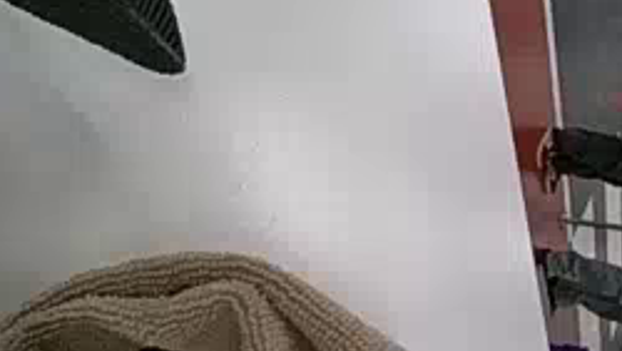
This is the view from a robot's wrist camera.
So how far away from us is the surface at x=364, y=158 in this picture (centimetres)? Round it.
32 centimetres.

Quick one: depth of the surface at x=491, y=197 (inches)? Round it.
18 inches.

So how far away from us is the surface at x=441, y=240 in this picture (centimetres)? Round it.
40 centimetres.

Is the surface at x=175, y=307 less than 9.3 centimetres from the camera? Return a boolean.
False

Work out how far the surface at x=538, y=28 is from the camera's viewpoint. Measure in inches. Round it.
110 inches.

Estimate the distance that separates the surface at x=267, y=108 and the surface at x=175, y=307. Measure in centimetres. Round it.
11 centimetres.

